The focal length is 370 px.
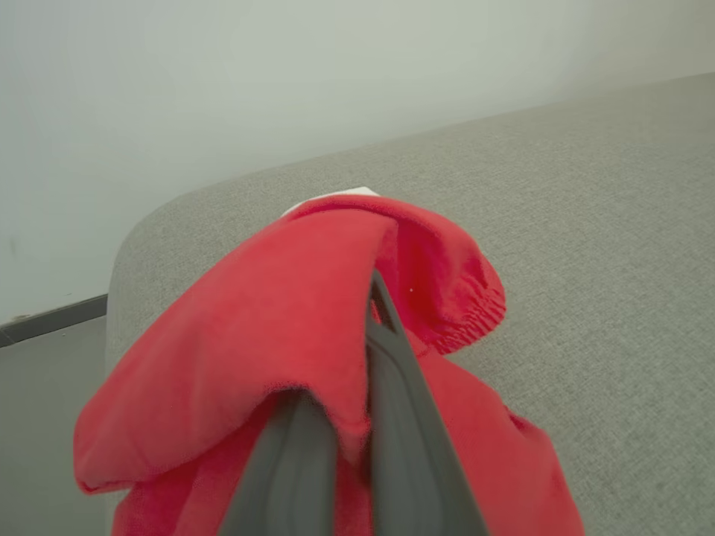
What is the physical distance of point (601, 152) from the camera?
0.358 metres

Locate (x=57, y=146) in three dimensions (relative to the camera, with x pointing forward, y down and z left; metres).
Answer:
(0.476, -0.165, 0.402)

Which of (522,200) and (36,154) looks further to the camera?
(36,154)

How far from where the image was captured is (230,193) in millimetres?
340

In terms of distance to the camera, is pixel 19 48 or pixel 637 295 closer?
pixel 637 295

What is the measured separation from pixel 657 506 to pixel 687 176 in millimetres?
304

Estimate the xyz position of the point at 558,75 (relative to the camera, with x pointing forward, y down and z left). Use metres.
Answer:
(0.727, -0.358, -0.374)

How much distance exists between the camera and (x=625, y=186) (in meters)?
0.323

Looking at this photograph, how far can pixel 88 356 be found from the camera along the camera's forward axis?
648mm

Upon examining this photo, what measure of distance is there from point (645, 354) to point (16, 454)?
0.812 metres

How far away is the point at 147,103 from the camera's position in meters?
0.492

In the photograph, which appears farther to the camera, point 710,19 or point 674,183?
point 710,19

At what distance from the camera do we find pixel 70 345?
66.7 centimetres

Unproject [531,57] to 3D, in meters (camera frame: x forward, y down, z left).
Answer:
(0.677, -0.364, -0.301)

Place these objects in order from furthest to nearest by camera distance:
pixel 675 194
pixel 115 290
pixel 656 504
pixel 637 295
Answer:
pixel 675 194 → pixel 115 290 → pixel 637 295 → pixel 656 504

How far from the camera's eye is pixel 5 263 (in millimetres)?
539

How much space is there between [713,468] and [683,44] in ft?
3.222

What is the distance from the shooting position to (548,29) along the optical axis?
0.653m

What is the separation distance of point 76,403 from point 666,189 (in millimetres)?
842

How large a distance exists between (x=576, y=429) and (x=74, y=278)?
2.415 feet

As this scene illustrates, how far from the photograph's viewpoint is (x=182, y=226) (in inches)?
12.18

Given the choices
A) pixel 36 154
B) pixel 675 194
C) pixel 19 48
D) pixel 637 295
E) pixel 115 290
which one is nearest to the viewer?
pixel 637 295

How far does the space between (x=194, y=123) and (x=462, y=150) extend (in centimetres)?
38.7
